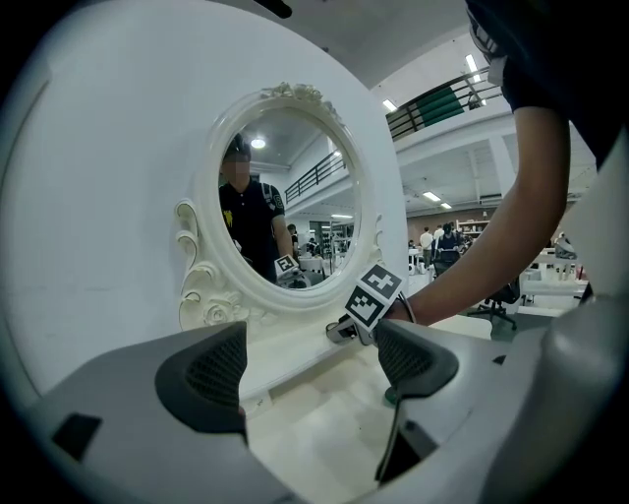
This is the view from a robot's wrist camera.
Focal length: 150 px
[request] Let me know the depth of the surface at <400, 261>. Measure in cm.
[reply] 73.7 centimeters
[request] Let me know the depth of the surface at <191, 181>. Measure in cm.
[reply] 24.0 centimeters
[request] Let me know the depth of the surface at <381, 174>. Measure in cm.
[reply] 64.8 centimeters
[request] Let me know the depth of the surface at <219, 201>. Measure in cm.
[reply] 27.5 centimeters
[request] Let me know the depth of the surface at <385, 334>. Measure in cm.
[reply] 7.1 centimeters
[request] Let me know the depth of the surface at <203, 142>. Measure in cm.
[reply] 24.6 centimeters
